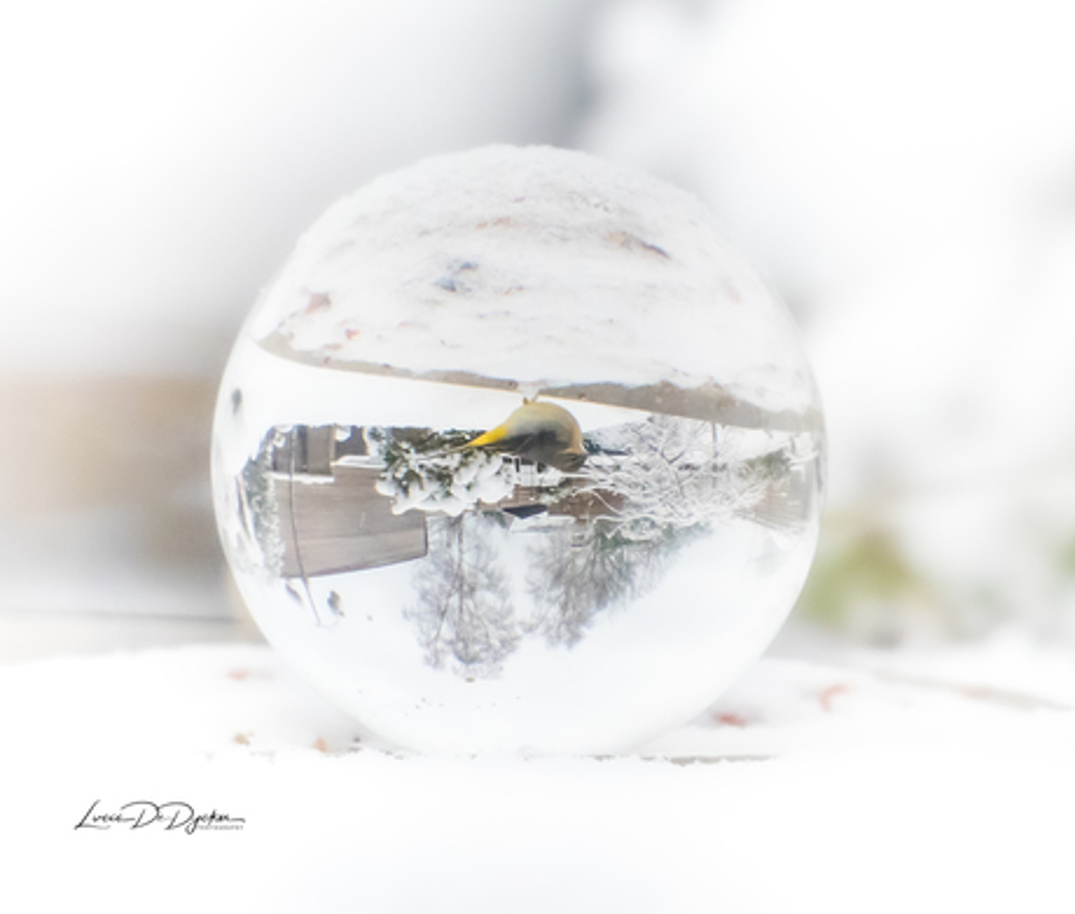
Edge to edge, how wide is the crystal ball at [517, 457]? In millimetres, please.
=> The crystal ball at [517, 457] has a width of 80 mm.
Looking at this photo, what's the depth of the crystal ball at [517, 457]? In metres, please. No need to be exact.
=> Looking through the camera, the crystal ball at [517, 457] is about 0.18 m away.
